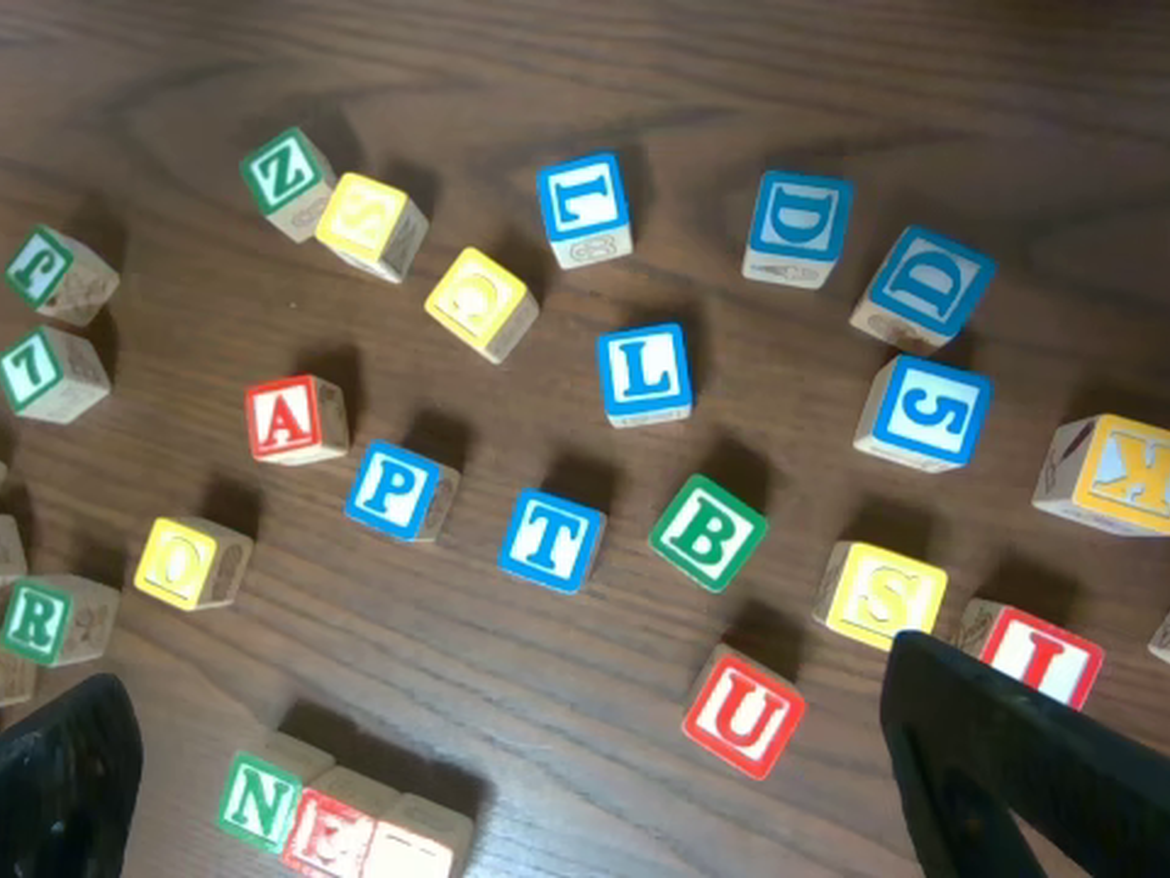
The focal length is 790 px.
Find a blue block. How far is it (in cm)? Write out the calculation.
Position in the image: (554, 525)
Opposite edges: (509, 528), (593, 555)
Size in the image = sqrt((593 - 509)^2 + (555 - 528)^2) = 88 px
True size: about 3.1 cm
Distance from the camera = focal length * true size / size in the image = 790 * 3.1 / 88 = 27.8 cm
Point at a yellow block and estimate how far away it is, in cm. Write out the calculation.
Position in the image: (478, 293)
Opposite edges: (451, 330), (499, 266)
Size in the image = sqrt((499 - 451)^2 + (330 - 266)^2) = 80 px
True size: about 3.0 cm
Distance from the camera = focal length * true size / size in the image = 790 * 3.0 / 80 = 29.6 cm
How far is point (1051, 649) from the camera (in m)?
0.239
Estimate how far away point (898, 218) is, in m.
0.294
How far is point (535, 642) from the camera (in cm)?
30.5
